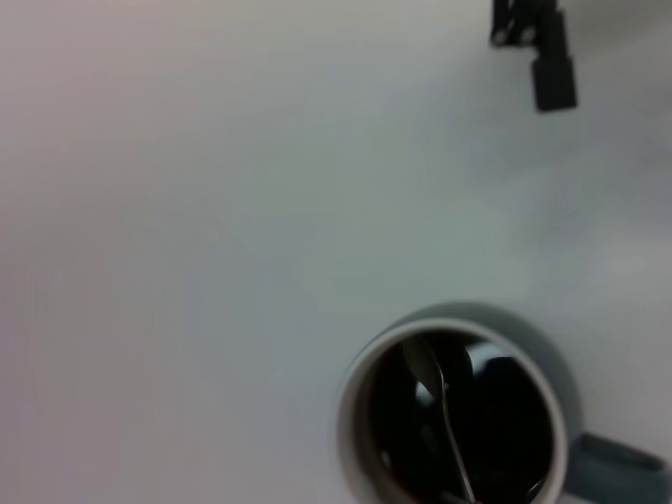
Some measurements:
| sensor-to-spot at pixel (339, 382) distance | 12.7 inches |
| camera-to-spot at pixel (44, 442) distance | 15.1 inches |
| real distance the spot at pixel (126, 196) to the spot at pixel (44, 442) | 6.1 inches |
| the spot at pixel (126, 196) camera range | 14.7 inches |
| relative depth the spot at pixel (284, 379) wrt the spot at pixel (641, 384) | 2.3 inches |
